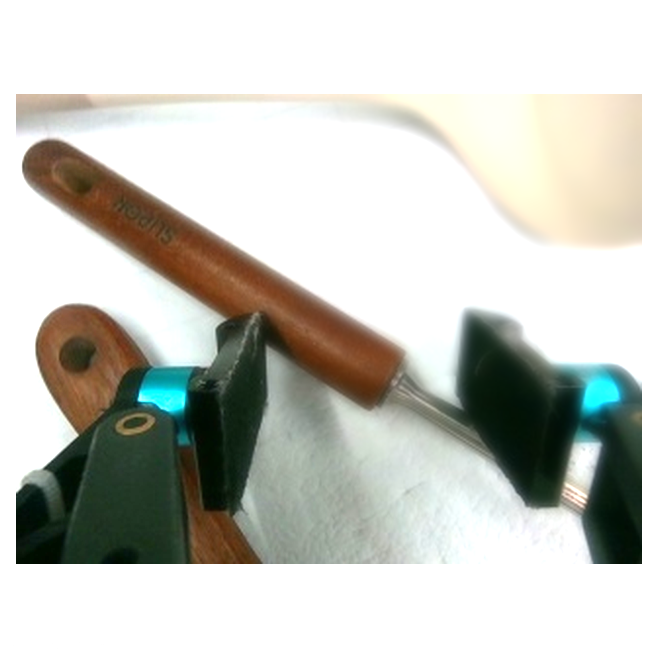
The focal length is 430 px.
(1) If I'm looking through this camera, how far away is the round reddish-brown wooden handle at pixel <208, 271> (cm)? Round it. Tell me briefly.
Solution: Looks like 11 centimetres.
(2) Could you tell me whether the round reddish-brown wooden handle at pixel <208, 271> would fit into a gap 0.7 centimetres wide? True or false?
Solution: False.
